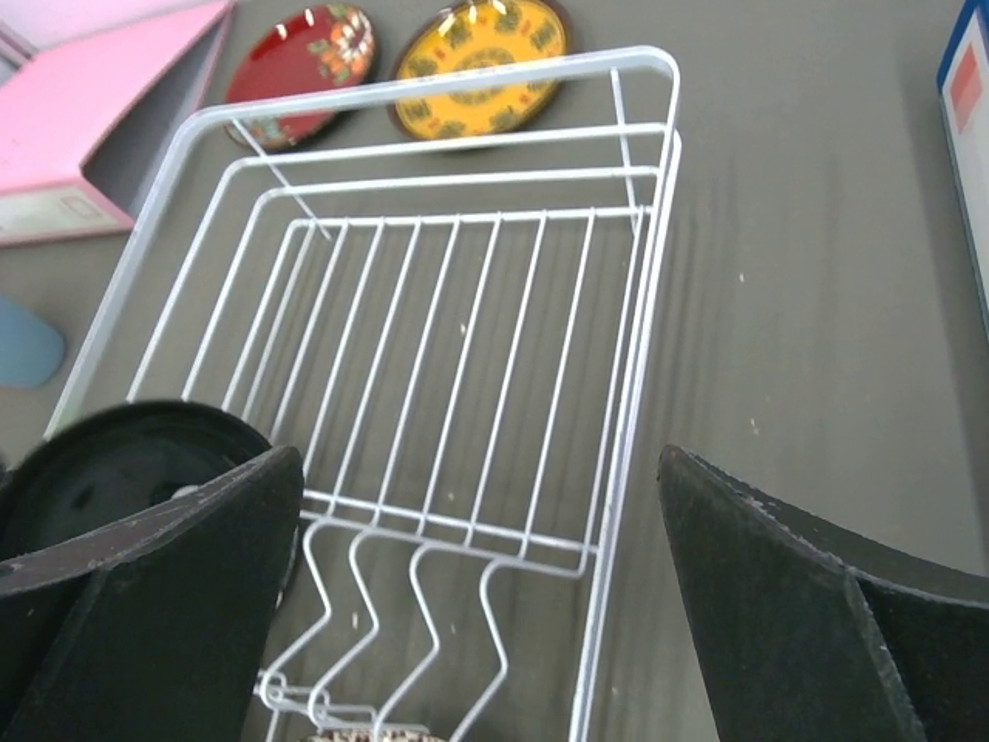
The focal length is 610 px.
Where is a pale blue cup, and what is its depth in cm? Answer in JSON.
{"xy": [33, 348], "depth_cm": 50.1}
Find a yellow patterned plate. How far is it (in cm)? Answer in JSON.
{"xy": [475, 34], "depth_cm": 48.1}
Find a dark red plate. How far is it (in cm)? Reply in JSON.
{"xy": [320, 50], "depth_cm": 54.0}
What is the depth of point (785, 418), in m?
0.304
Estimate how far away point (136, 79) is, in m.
0.554
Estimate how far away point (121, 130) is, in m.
0.560
